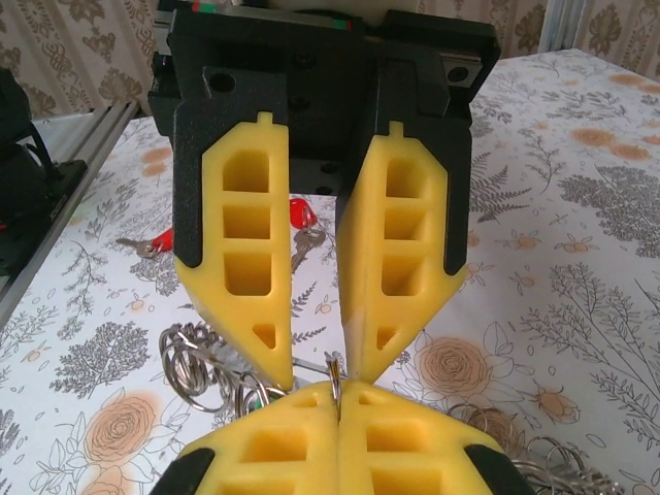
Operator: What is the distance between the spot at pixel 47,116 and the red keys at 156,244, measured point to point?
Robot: 49.4cm
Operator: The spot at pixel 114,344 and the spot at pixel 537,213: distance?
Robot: 33.9cm
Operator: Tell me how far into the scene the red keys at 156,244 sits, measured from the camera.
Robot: 35.0cm
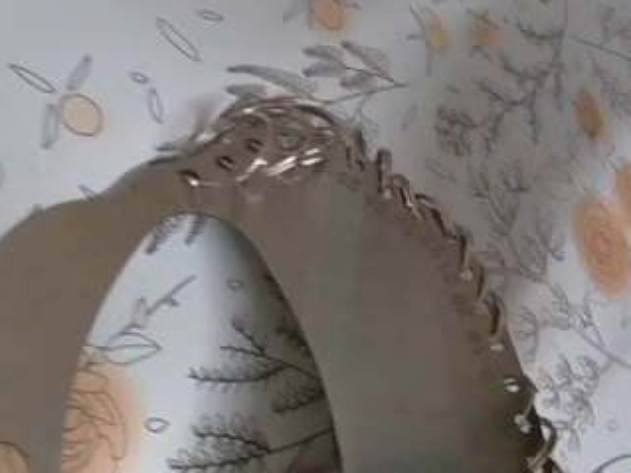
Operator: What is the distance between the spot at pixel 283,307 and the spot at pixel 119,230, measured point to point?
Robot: 4.4cm
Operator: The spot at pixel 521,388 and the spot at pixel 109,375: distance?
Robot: 11.3cm
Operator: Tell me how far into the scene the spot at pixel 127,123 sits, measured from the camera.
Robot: 16.8cm
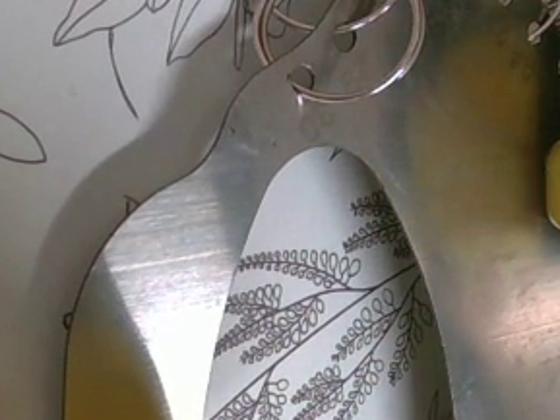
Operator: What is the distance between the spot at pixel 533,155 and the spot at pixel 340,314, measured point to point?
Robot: 4.9cm
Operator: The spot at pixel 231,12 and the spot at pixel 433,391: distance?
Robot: 8.1cm
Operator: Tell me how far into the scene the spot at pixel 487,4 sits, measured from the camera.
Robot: 14.8cm
